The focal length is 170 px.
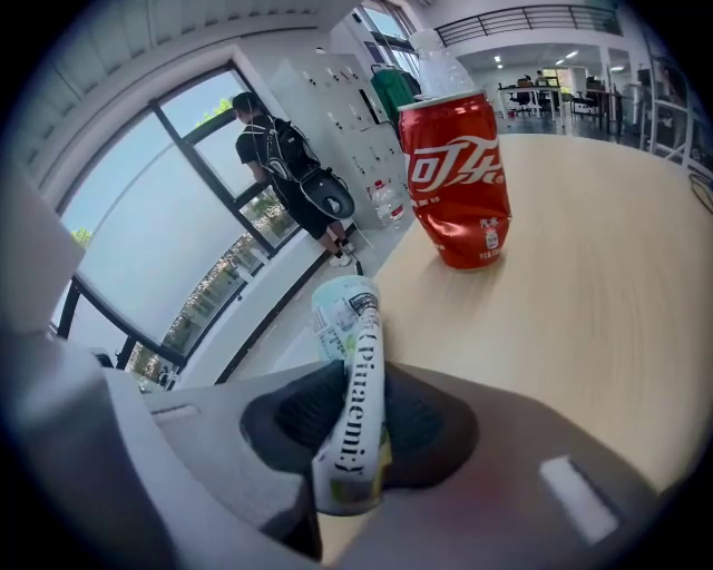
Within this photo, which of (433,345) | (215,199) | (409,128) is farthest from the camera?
(215,199)

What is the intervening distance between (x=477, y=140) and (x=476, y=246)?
78mm

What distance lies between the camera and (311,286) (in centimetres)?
162.3

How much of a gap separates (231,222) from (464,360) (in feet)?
6.283

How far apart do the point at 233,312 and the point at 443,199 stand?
5.690ft

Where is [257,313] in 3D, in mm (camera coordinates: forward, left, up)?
(1439, 996, -296)

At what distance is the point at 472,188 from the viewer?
0.301ft

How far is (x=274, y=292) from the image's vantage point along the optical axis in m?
1.513

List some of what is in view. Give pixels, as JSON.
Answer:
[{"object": "flat carton", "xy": [348, 331]}]

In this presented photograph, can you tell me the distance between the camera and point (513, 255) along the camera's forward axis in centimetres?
12.4

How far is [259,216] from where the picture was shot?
148.8 cm

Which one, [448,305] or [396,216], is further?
[396,216]

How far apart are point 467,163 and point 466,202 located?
2.9cm

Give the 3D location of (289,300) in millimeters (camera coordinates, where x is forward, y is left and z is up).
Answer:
(1626, 749, -181)

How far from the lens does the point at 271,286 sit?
58.18 inches

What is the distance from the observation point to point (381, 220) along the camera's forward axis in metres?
1.541

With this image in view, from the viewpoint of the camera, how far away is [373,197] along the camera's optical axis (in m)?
1.375

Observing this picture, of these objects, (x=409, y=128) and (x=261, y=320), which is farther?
(x=261, y=320)
